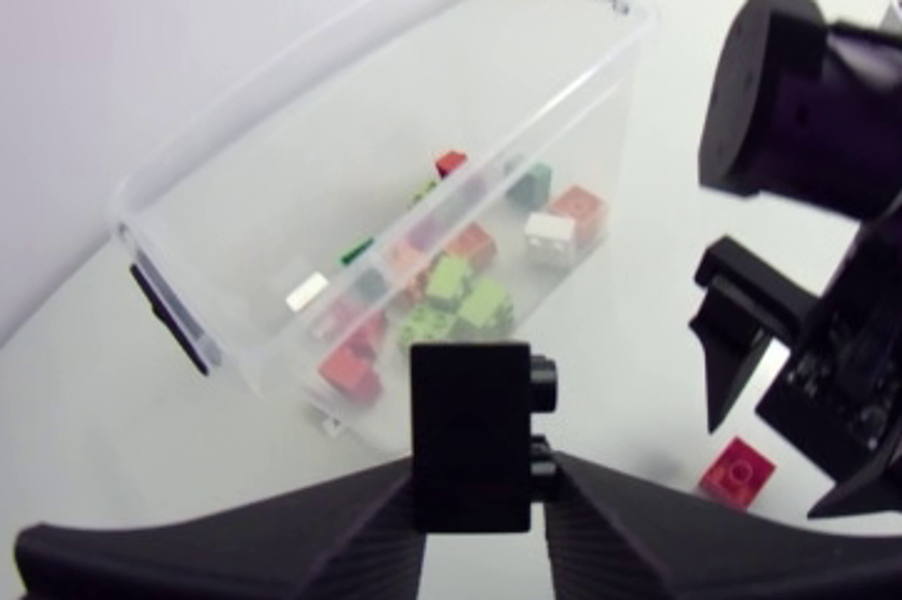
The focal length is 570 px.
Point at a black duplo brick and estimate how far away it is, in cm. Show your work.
Position in the image: (472, 429)
Edges: (481, 341), (485, 533)
Size in pixels = √((485 - 481)² + (533 - 341)²) = 192 px
Real size ≈ 3.4 cm
Distance from the camera = focal length × real size / size in pixels = 570 × 3.4 / 192 = 10.1 cm
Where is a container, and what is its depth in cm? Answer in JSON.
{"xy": [365, 80], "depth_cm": 35.1}
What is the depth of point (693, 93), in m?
0.484
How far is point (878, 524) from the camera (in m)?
0.263
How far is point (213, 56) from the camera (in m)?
0.502
